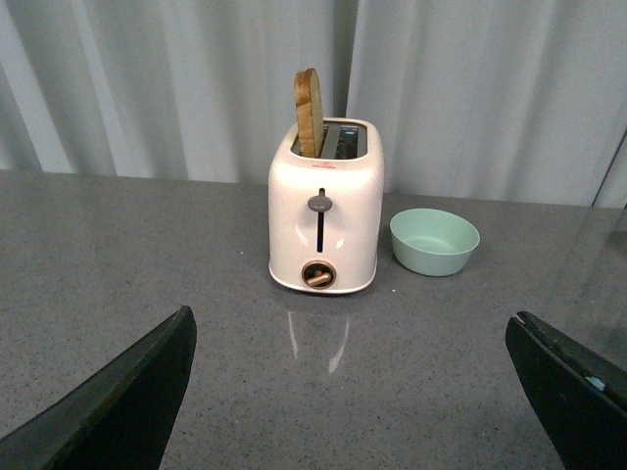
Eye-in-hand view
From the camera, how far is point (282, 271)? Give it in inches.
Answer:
18.0
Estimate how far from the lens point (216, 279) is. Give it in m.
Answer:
0.503
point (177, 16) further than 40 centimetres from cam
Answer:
Yes.
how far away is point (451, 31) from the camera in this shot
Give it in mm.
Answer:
583
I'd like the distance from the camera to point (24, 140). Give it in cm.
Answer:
76.7
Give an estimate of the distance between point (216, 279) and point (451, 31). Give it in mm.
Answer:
499
